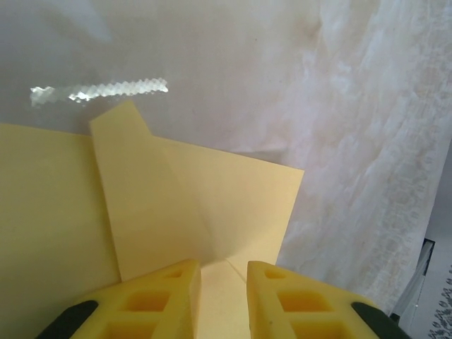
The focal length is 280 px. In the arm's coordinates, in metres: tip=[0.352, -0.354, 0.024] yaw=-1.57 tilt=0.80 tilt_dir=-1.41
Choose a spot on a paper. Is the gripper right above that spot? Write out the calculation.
Paper: pixel (176, 205)
Spot straight below the gripper: (211, 265)
Error right in the image ≈ -0.013 m
Error up in the image ≈ 0.027 m
Image right, in the arm's axes = (cos(yaw), sin(yaw)) = (cos(-1.57), sin(-1.57)) = (0.001, -1.000)
Image up, in the arm's axes = (-sin(yaw), cos(yaw)) = (1.000, 0.001)
Move = error right · image right + error up · image up = -0.013 · (0.001, -1.000) + 0.027 · (1.000, 0.001) = (0.027, 0.013) m
New position = tip + move = (0.352, -0.354) + (0.027, 0.013) = (0.379, -0.341) m
Distance to move = √(0.027² + 0.013²) = 0.030 m
Lined up (within 0.02 m)? 0.030 ≥ 0.02, so no
